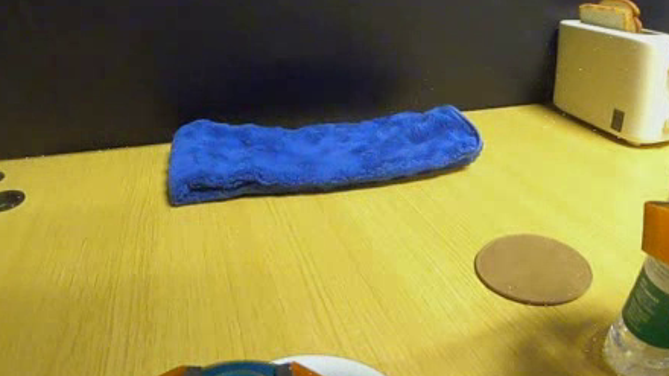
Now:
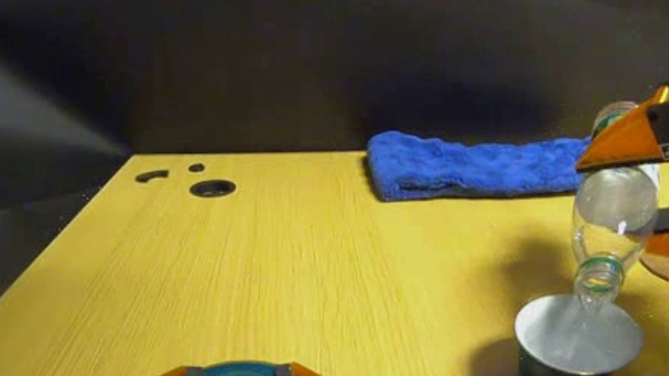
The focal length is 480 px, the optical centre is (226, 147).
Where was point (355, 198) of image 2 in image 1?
[145, 203]
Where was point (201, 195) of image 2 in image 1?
out of view
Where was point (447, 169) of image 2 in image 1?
[248, 163]
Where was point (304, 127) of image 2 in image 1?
[111, 122]
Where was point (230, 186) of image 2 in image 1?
[19, 197]
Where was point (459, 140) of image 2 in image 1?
[280, 124]
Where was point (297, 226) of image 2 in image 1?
[67, 242]
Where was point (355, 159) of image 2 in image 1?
[157, 155]
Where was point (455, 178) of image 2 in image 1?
[254, 174]
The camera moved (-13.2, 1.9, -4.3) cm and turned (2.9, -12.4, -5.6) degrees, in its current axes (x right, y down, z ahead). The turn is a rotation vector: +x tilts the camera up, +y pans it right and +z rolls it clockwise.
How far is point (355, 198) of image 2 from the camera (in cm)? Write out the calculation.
Same point in image 1: (145, 203)
Lens distortion: too large to triangulate
Estimated depth: about 52.0 cm
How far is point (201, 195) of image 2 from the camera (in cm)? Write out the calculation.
Same point in image 1: out of view, so can't triangulate
Estimated depth: about 55.9 cm
